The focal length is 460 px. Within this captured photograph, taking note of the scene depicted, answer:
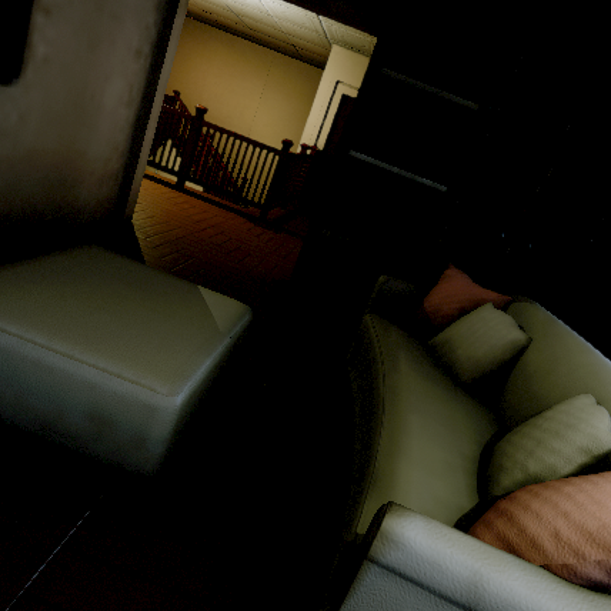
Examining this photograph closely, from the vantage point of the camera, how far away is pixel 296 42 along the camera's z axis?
28.4ft

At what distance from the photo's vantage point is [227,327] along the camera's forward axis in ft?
6.59

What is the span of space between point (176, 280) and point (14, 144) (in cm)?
132

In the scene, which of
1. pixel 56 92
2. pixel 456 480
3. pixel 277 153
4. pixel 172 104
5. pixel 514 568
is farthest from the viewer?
pixel 172 104

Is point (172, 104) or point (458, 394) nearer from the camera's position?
point (458, 394)

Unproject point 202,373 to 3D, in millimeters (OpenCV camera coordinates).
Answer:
(-360, 233, 1677)

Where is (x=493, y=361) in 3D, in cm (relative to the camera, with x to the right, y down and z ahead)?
(81, 24, 194)

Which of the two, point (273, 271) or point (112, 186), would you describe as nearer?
point (112, 186)

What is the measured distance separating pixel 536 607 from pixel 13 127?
3.05 m

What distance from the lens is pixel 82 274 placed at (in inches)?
77.9

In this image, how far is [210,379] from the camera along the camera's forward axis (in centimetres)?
181

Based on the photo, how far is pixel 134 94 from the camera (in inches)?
137

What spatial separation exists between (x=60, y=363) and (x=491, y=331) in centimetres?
168

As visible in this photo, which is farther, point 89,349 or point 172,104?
point 172,104

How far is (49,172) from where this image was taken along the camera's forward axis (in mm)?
2980

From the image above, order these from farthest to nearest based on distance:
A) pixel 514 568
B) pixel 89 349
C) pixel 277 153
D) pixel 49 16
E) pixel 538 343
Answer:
pixel 277 153 → pixel 49 16 → pixel 538 343 → pixel 89 349 → pixel 514 568

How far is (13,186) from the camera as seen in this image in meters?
2.75

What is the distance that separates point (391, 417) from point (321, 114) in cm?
734

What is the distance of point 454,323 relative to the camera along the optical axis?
7.32 ft

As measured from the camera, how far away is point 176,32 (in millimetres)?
3515

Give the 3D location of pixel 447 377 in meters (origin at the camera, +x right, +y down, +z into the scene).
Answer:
(0.64, 0.32, 2.04)

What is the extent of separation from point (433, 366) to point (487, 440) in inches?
20.2

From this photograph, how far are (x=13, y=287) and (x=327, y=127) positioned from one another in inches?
280
